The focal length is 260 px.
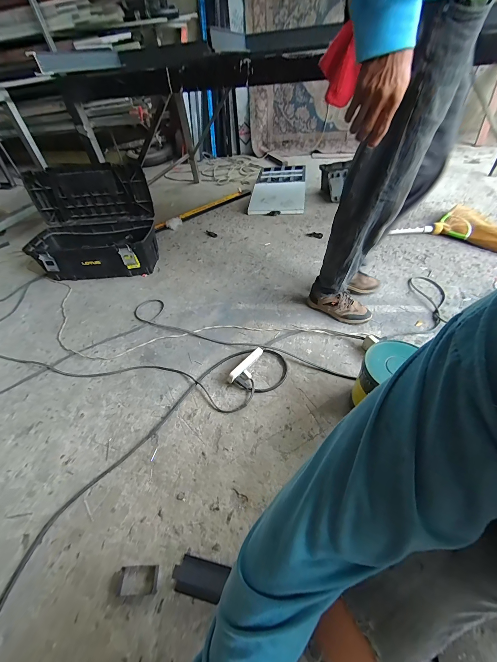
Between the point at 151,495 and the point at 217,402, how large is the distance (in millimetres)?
291

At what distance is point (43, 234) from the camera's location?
1.388m

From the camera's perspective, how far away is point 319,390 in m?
0.821

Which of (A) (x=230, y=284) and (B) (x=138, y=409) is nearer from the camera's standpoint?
(B) (x=138, y=409)

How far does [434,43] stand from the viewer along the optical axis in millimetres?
444

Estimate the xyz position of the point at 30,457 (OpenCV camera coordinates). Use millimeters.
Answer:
(-621, 359, 734)

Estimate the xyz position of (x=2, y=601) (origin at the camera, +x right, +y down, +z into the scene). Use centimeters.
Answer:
(-51.0, 55.9, 53.3)

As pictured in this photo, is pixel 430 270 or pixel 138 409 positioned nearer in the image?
pixel 138 409

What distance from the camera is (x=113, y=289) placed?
1.290 m

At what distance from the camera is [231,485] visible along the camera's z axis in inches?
25.77

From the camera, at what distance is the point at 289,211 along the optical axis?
1725mm

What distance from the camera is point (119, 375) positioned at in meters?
0.922

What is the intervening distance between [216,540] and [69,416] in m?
0.586

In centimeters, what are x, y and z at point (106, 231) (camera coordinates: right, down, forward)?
(-77.9, -55.0, 141.9)

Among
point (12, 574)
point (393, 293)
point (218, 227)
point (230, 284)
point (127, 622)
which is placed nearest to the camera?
point (127, 622)

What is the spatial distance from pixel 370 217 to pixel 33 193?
63.85 inches

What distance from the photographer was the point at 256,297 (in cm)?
117.5

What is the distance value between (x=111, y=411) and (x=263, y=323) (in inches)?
24.42

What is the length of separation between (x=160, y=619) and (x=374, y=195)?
1.034 metres

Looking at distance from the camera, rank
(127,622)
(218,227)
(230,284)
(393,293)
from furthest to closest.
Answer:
1. (218,227)
2. (230,284)
3. (393,293)
4. (127,622)

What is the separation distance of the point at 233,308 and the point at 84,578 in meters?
0.905

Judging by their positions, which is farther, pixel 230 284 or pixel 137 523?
pixel 230 284

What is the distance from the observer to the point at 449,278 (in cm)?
115.2
